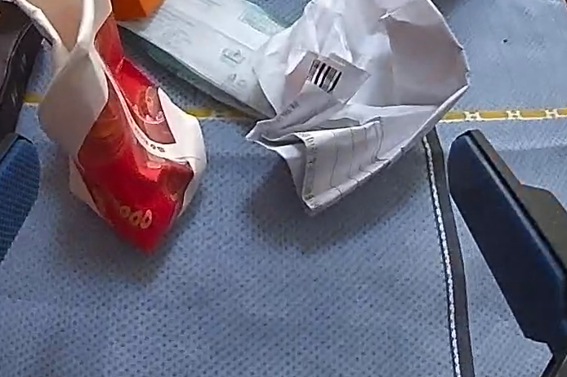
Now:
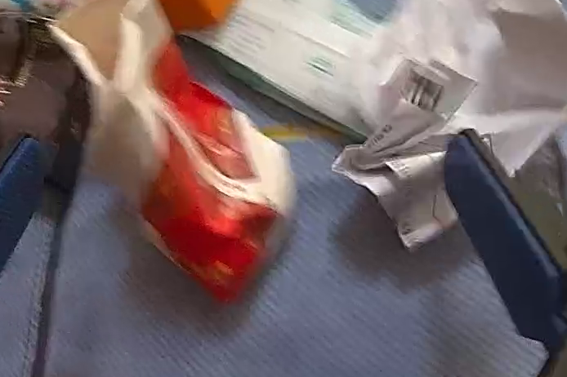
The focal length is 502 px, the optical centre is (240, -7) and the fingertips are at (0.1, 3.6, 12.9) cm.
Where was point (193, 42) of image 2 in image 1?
[124, 30]
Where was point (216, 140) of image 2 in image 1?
[143, 111]
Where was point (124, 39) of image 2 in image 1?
[84, 11]
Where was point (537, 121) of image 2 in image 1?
[418, 115]
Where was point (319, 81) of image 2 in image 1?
[232, 69]
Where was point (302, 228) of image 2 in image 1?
[210, 193]
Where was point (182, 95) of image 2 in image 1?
[119, 70]
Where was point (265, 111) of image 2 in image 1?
[181, 93]
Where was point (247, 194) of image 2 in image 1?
[167, 155]
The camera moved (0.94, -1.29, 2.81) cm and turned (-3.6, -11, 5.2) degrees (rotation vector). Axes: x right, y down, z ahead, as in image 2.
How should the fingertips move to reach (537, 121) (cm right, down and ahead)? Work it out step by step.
In image 1: (418, 115)
Lens distortion: too large to triangulate
Depth: about 12.0 cm
Right of the camera: about 8.3 cm
Down from the camera: about 3.6 cm
Offset = (right, down, depth) - fingertips = (8.3, 3.6, 12.0) - (0.1, 3.6, 12.9) = (8.2, 0.0, -0.9) cm
Between the fingers? no
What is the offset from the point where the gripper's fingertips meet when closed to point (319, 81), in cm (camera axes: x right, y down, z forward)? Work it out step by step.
In image 1: (232, 69)
Lens distortion: small
With the camera's turn undone = (232, 69) rotated by (3.6, 11, -5.2) degrees = (335, 34)
Parallax in y = 34 - 81 = -47 px
Pixels from centre = 34 - (-7) = 41 px
Depth = (focal length * move down - pixels from centre * move ahead) / parallax = (502 * (-1.29) - 41 * 2.81) / (-47) = (-647.58 - 115.21) / (-47) = -762.79 / (-47) = 16.2 cm
Right of the camera = (x - centre x) * depth / focal length = (319 - 240) * 16.2 / 502 = 2.5 cm
Down from the camera = (y - centre y) * depth / focal length = (81 - (-7)) * 16.2 / 502 = 2.8 cm
Offset = (right, down, depth) - fingertips = (2.5, 2.8, 16.2) - (0.1, 3.6, 12.9) = (2.4, -0.8, 3.3) cm
Between the fingers? no
